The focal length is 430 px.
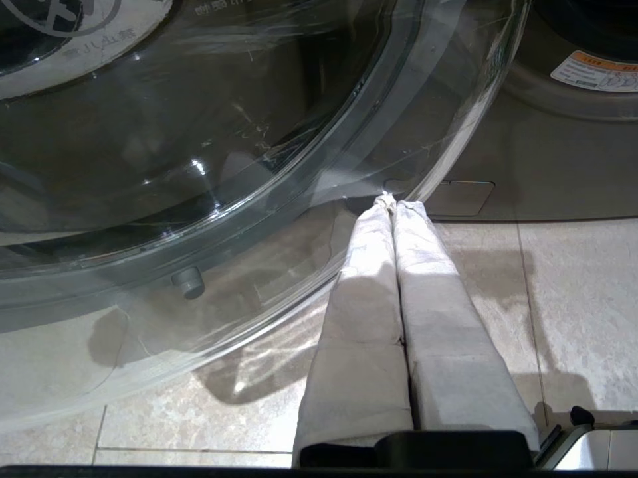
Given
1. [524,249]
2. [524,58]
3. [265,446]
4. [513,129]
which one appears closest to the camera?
[524,58]

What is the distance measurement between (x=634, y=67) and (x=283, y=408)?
2.191 ft

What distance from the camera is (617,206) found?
716mm

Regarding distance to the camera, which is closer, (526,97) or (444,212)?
(526,97)

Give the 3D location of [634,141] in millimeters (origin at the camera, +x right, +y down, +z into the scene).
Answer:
(435, -134, 557)

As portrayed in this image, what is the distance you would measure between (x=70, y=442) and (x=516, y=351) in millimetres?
724

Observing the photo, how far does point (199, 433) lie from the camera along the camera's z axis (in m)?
0.675

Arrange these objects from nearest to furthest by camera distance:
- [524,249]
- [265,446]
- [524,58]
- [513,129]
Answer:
[524,58], [513,129], [265,446], [524,249]

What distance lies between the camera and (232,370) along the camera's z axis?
0.709 metres

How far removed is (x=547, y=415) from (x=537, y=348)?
10.3 centimetres

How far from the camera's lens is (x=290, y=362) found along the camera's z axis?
0.706 m

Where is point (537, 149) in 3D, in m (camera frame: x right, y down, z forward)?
(0.307, -0.125, 0.579)

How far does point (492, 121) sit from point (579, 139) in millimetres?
134

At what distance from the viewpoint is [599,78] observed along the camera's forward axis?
1.622 ft

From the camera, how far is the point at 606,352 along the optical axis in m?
0.668

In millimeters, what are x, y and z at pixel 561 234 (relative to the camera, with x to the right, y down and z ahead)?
(452, -9, 763)

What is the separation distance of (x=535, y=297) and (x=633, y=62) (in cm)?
39.3

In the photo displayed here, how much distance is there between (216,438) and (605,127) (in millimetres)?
713

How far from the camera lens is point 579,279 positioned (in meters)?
0.725

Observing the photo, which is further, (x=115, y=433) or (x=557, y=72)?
(x=115, y=433)

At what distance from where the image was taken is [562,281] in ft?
2.383

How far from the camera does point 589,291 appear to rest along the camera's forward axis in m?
0.714

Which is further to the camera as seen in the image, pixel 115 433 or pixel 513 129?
pixel 115 433
